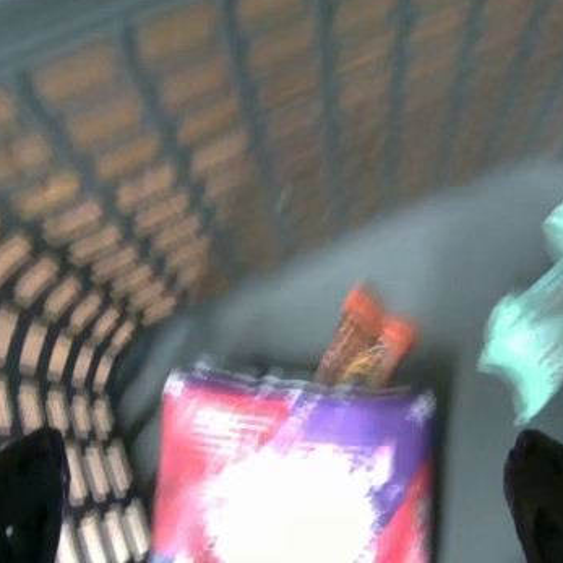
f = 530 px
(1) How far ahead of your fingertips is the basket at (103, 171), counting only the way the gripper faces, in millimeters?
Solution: approximately 142 mm
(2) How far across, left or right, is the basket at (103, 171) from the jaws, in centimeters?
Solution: 7.5 cm to the left
